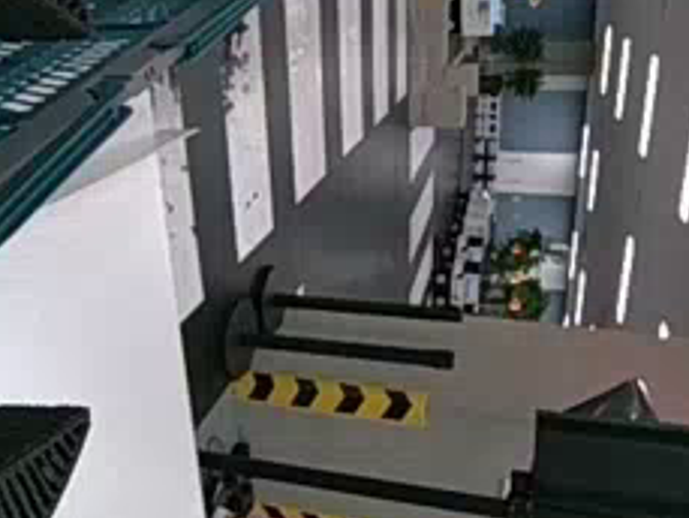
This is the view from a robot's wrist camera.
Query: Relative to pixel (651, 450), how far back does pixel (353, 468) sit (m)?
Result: ~1.05 metres
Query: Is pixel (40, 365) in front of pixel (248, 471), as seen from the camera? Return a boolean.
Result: True
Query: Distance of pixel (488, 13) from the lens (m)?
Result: ~8.67 metres
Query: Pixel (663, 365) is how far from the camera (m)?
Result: ~2.78 metres
